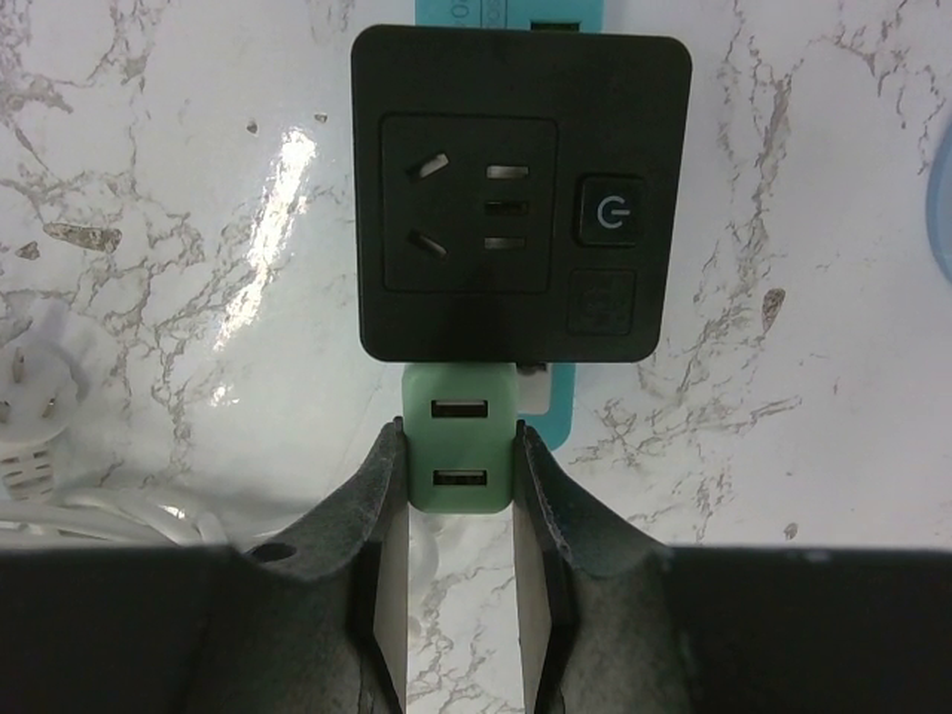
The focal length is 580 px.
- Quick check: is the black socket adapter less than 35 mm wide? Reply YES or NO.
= NO
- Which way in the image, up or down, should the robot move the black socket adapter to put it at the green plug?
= down
